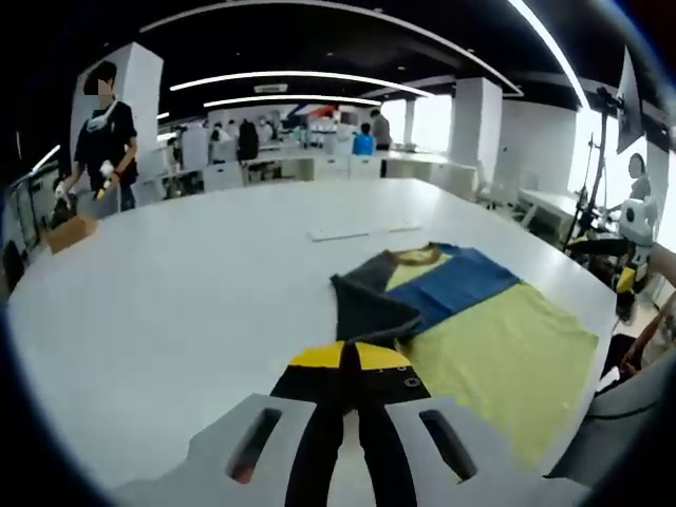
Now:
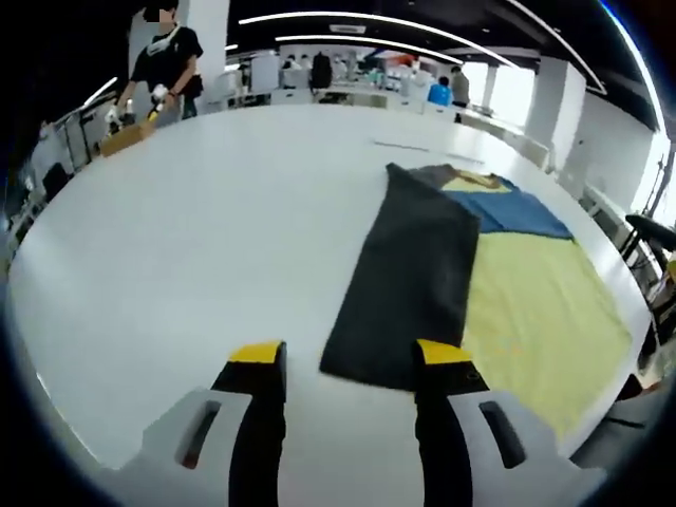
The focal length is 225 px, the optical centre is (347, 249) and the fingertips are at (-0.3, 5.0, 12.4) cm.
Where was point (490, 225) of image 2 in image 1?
[439, 314]
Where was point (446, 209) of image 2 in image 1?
[394, 319]
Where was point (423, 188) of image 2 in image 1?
[368, 299]
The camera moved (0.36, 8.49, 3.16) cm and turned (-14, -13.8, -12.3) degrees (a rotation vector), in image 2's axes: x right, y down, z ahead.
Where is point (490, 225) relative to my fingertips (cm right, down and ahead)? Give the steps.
Same point in image 1: (439, 314)
Lens distortion: too large to triangulate
Depth by eye ~ 23.7 cm
Right of the camera ~ 17.7 cm
Down from the camera ~ -3.0 cm
Offset = (right, down, depth) - fingertips = (17.7, -3.0, 23.7) - (-0.3, 5.0, 12.4) = (18.0, -8.0, 11.3) cm
Between the fingers? no
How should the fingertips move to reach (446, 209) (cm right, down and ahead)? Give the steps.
Same point in image 1: (394, 319)
Lens distortion: too large to triangulate
Depth by eye ~ 23.9 cm
Right of the camera ~ 11.4 cm
Down from the camera ~ -4.6 cm
Offset = (right, down, depth) - fingertips = (11.4, -4.6, 23.9) - (-0.3, 5.0, 12.4) = (11.7, -9.6, 11.5) cm
Between the fingers? no
